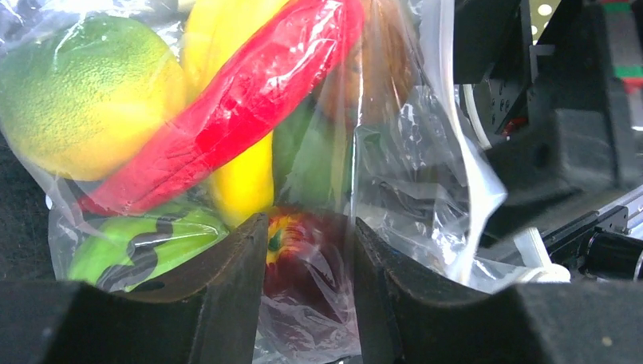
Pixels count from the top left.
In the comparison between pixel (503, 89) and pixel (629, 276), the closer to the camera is pixel (503, 89).
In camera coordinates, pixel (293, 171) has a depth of 6.1 inches.
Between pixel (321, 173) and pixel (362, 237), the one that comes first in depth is pixel (362, 237).
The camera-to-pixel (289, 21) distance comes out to 4.9 inches.
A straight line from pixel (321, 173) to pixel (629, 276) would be 18.6 inches long.
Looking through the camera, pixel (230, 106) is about 4.8 inches away.
